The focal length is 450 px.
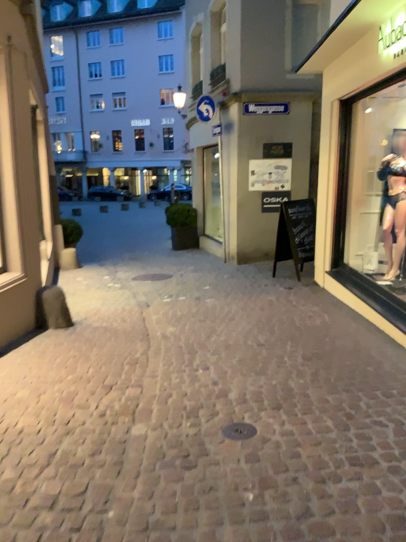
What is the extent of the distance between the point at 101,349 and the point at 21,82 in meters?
2.73

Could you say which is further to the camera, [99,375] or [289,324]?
[289,324]

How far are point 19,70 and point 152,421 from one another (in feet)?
11.9

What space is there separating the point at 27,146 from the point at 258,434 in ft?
11.8

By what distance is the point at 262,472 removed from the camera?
2227 millimetres

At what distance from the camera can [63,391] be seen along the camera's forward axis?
127 inches

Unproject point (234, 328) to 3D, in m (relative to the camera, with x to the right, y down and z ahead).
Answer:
(0.33, 0.65, 4.64)

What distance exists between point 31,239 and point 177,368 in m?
2.13

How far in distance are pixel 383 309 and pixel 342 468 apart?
2.78m

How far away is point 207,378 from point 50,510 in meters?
1.63

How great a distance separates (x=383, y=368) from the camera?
11.4 ft

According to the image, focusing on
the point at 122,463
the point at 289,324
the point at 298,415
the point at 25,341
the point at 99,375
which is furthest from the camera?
the point at 289,324

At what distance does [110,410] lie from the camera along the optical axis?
294 cm

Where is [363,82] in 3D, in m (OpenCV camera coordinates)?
(1.63, -1.84, 4.55)

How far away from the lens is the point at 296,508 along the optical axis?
1958 mm

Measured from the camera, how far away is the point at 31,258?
15.2 ft

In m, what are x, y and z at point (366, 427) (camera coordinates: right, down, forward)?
(0.94, 0.94, 2.60)

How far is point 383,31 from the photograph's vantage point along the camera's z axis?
3953 millimetres

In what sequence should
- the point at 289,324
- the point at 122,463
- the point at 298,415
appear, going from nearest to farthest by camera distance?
1. the point at 122,463
2. the point at 298,415
3. the point at 289,324

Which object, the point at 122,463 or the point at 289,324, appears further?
the point at 289,324

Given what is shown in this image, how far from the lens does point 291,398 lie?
3037mm

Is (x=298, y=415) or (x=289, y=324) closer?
(x=298, y=415)

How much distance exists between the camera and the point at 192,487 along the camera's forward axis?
213 centimetres
